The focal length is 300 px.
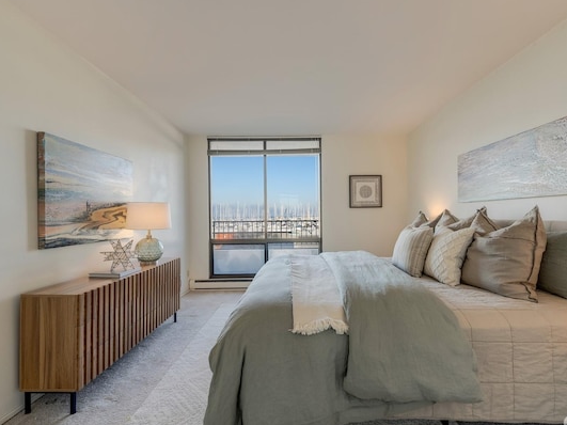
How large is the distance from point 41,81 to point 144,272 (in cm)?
157

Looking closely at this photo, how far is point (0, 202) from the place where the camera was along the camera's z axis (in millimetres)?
1821

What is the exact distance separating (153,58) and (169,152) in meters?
1.85

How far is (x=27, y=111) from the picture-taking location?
2012 mm

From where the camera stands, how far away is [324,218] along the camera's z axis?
475 centimetres

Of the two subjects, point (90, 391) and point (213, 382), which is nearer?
point (213, 382)

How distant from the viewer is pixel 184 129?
449 cm

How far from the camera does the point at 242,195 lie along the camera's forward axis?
4.96 metres

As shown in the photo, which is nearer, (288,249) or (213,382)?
(213,382)

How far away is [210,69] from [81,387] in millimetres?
2443

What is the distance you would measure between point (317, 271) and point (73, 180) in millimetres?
1939

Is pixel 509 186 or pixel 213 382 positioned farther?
pixel 509 186

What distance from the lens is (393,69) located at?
2515 millimetres

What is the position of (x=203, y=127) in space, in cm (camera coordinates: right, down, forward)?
(-113, -121, 435)

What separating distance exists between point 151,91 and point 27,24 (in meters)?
1.11

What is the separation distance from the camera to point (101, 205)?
2.65 meters

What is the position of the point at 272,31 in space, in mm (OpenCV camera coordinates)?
(-65, -1215, 2026)

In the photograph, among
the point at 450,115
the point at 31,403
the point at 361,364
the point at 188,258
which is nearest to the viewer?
the point at 361,364

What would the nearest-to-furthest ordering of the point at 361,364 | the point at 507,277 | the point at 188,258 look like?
the point at 361,364 < the point at 507,277 < the point at 188,258

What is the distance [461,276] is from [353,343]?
1116 mm

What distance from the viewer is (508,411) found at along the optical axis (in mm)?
1385

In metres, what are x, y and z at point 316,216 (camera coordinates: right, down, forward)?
(0.56, 0.06, 4.89)

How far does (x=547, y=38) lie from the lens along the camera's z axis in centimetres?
198
